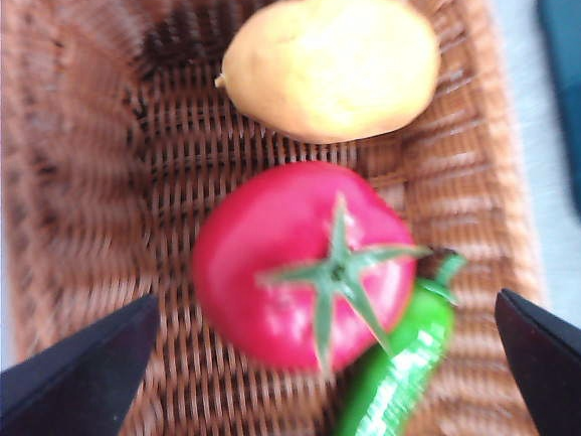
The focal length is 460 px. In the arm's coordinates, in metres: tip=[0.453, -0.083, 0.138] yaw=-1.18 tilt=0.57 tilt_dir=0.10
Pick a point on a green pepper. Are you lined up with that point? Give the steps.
Green pepper: at (402, 360)
Spot straight below the gripper: (317, 300)
Offset right in the image ≈ 0.043 m
Offset up in the image ≈ -0.027 m
Image right, in the arm's axes = (cos(yaw), sin(yaw)) = (cos(-1.18), sin(-1.18)) = (0.381, -0.925)
Image up, in the arm's axes = (-sin(yaw), cos(yaw)) = (0.925, 0.381)
Move = offset right · image right + offset up · image up = 0.043 · (0.381, -0.925) + (-0.027) · (0.925, 0.381) = (-0.009, -0.050) m
Target = tip + move = (0.453, -0.083) + (-0.009, -0.050) = (0.444, -0.133) m
Distance to move = √((-0.009)² + (-0.050)²) = 0.051 m
Lined up (within 0.02 m)? 0.051 ≥ 0.02, so no
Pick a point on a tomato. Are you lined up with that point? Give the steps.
Tomato: at (297, 266)
Spot straight below the gripper: (317, 300)
Offset right in the image ≈ -0.007 m
Offset up in the image ≈ 0.012 m
Image right, in the arm's axes = (cos(yaw), sin(yaw)) = (cos(-1.18), sin(-1.18)) = (0.381, -0.925)
Image up, in the arm's axes = (-sin(yaw), cos(yaw)) = (0.925, 0.381)
Move = offset right · image right + offset up · image up = -0.007 · (0.381, -0.925) + 0.012 · (0.925, 0.381) = (0.008, 0.011) m
Target = tip + move = (0.453, -0.083) + (0.008, 0.011) = (0.461, -0.072) m
Distance to move = √(0.008² + 0.011²) = 0.014 m
Lined up (within 0.02 m)? 0.014 < 0.02, so yes
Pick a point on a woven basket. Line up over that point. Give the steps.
Woven basket: at (91, 154)
Spot straight below the gripper: (317, 300)
Offset right in the image ≈ -0.085 m
Offset up in the image ≈ 0.058 m
Image right, in the arm's axes = (cos(yaw), sin(yaw)) = (cos(-1.18), sin(-1.18)) = (0.381, -0.925)
Image up, in the arm's axes = (-sin(yaw), cos(yaw)) = (0.925, 0.381)
Move = offset right · image right + offset up · image up = -0.085 · (0.381, -0.925) + 0.058 · (0.925, 0.381) = (0.021, 0.101) m
Target = tip + move = (0.453, -0.083) + (0.021, 0.101) = (0.474, 0.018) m
Distance to move = √(0.021² + 0.101²) = 0.103 m
Lined up already (within 0.02 m)? 0.103 ≥ 0.02, so no
